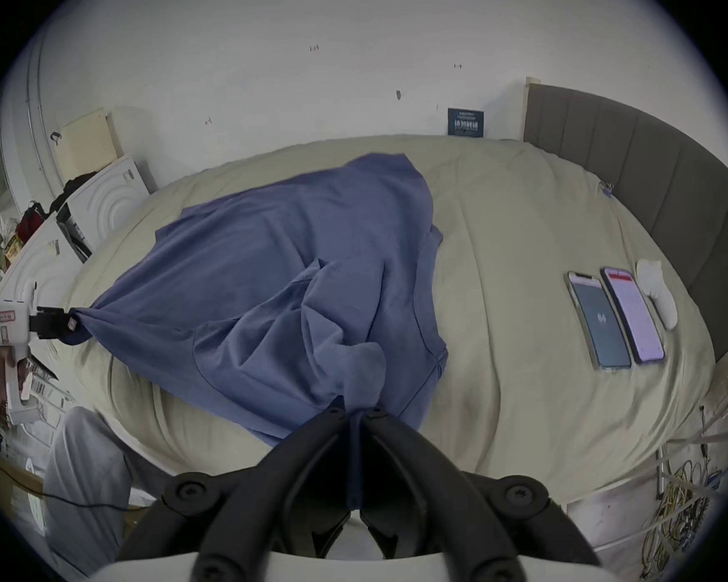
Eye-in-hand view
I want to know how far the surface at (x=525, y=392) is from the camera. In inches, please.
The depth is 6.4in.
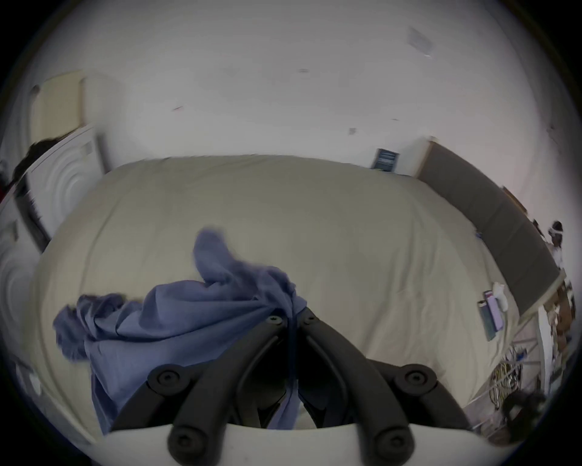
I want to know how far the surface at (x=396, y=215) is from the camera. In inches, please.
The depth is 22.3in.
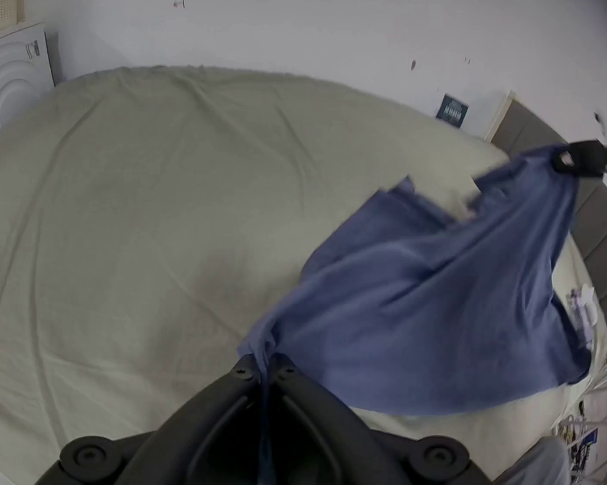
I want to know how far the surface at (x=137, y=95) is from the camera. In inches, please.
The depth is 18.0in.
